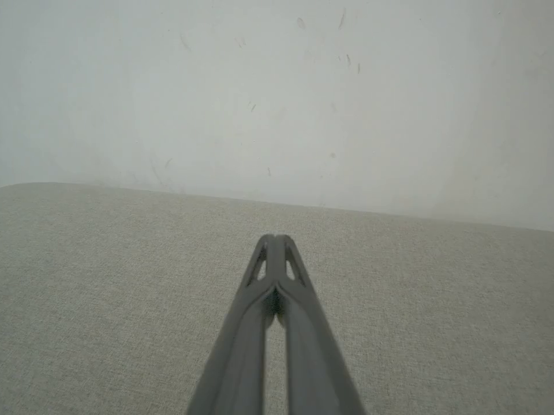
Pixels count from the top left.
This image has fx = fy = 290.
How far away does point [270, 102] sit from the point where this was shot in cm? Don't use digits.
fifty-one centimetres
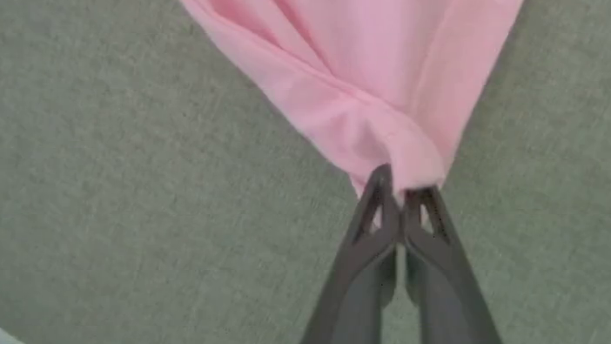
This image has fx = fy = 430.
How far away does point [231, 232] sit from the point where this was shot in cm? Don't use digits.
fifteen centimetres
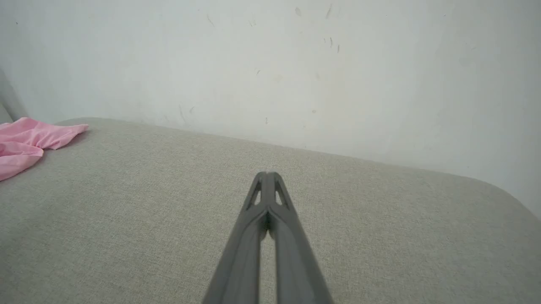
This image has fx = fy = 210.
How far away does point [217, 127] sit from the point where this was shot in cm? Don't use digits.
sixty-three centimetres
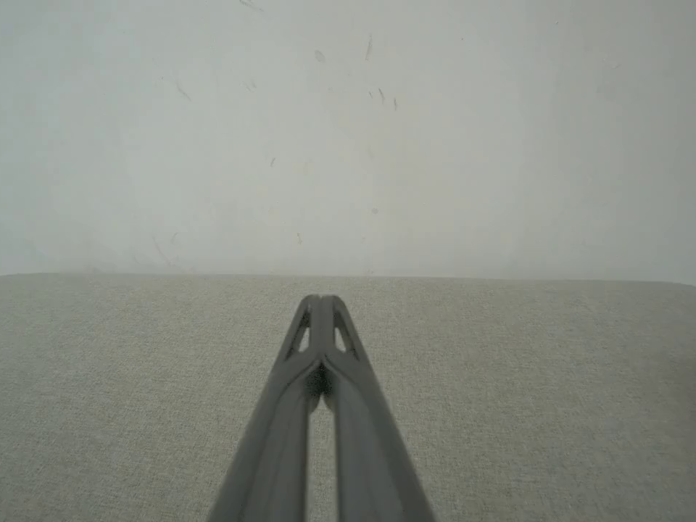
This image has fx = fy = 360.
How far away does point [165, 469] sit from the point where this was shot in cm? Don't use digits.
twenty-two centimetres
